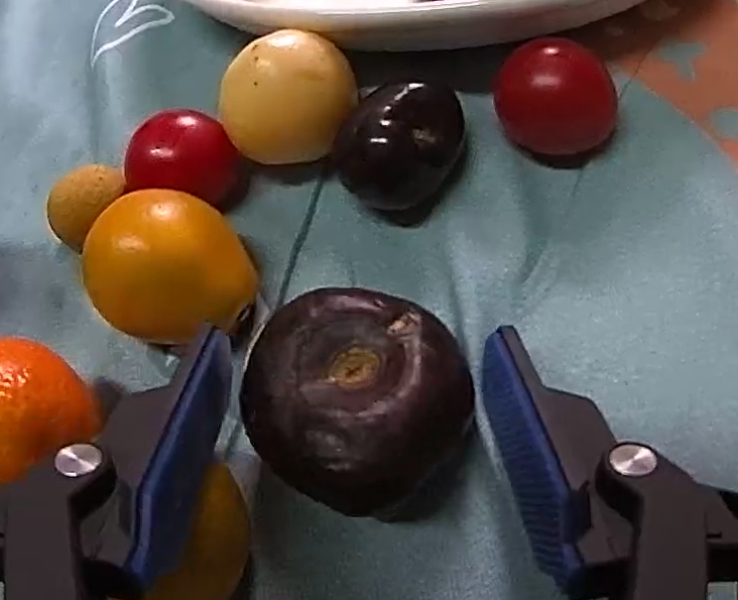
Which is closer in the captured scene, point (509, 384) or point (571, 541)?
point (571, 541)

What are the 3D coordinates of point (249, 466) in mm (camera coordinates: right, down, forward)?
(-26, 37, 133)

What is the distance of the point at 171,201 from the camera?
13.6 centimetres

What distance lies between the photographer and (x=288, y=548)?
0.122m

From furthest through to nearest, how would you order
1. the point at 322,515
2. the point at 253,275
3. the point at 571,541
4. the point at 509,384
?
the point at 253,275
the point at 322,515
the point at 509,384
the point at 571,541

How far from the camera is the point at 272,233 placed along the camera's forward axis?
164 millimetres

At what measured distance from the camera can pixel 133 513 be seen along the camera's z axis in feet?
0.246

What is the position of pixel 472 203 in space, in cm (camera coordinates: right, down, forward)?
(2.6, -2.4, 15.3)

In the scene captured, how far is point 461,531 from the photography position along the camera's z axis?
11.5 cm

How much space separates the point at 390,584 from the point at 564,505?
0.166 feet

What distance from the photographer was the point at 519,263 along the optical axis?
5.56 inches

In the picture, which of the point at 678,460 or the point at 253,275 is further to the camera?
the point at 253,275

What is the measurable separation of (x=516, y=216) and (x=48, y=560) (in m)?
0.124

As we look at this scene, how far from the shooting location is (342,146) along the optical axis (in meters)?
0.148

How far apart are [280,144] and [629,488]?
0.120 meters

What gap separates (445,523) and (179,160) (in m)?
0.113

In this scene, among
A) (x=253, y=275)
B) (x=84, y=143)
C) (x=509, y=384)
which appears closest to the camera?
(x=509, y=384)

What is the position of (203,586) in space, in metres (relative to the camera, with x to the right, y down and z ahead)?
(-0.029, 0.052, 0.100)

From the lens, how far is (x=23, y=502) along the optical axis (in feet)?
0.226

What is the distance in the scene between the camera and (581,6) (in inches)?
5.60

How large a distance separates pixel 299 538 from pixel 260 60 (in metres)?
0.116

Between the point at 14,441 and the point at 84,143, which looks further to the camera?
the point at 84,143

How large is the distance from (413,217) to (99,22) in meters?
0.186
